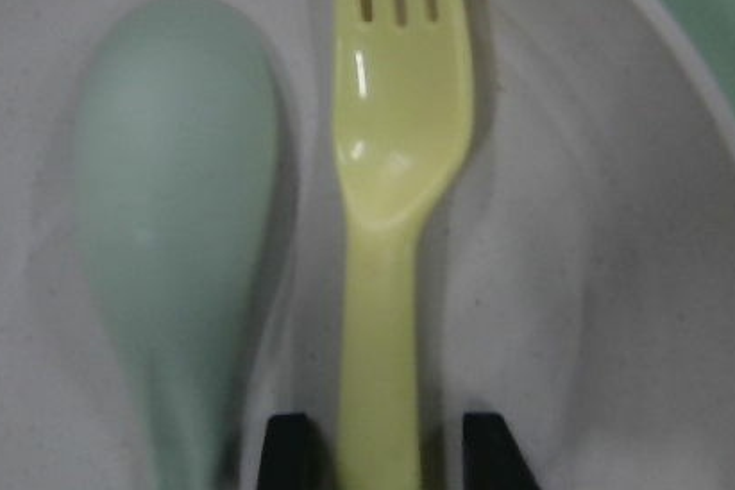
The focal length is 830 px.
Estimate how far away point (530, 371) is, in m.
0.153
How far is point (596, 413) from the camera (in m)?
0.152
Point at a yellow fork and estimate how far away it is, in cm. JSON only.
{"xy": [397, 149], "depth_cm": 14.0}
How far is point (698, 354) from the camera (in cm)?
13.6
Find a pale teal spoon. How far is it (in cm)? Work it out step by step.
Location: (176, 199)
Opposite edges: (86, 275), (279, 265)
Apparent size = sqrt((279 - 86)^2 + (275 - 265)^2) = 193 px
Actual size: about 3.6 cm
Distance = focal length * actual size / apparent size = 830 * 3.6 / 193 = 15.5 cm
